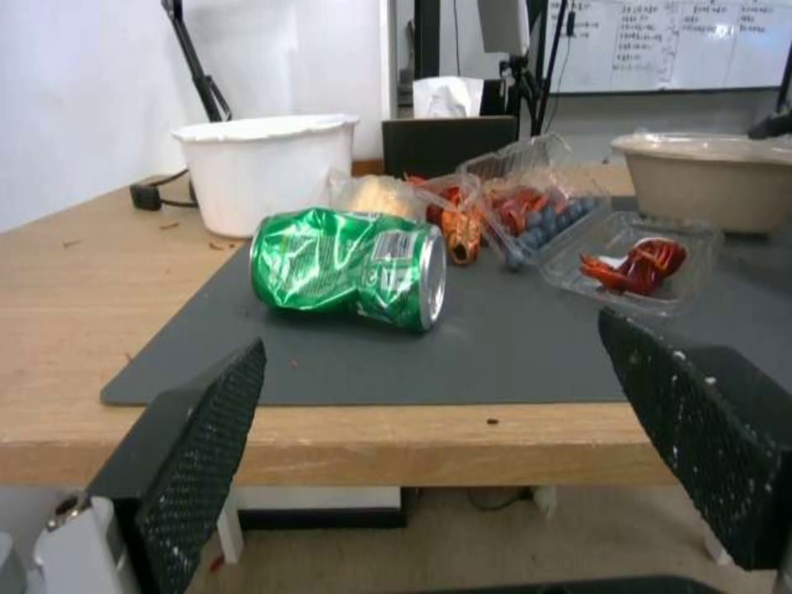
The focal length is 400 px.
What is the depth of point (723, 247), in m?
0.399
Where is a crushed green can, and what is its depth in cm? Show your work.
Pixel: (351, 266)
Edge pixels: (251, 249), (446, 281)
Span in the image = sqrt((446 - 251)^2 + (281 - 249)^2) = 198 px
True span: about 14.5 cm
Distance = focal length * true span / span in the image = 400 * 14.5 / 198 = 29.3 cm
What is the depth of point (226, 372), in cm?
9.5
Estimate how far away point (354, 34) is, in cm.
70.9
